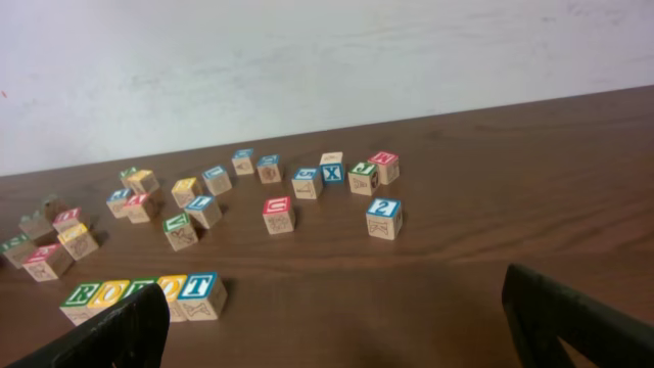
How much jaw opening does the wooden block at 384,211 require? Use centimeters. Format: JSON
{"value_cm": 3.6}
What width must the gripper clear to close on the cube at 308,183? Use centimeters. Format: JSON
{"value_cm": 3.9}
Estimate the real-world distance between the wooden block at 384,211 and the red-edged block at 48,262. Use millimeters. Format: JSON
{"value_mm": 390}
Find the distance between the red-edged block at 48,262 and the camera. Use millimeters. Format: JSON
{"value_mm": 382}
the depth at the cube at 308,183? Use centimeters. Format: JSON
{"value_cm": 42.6}
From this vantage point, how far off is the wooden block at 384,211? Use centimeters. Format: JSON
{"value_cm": 34.2}
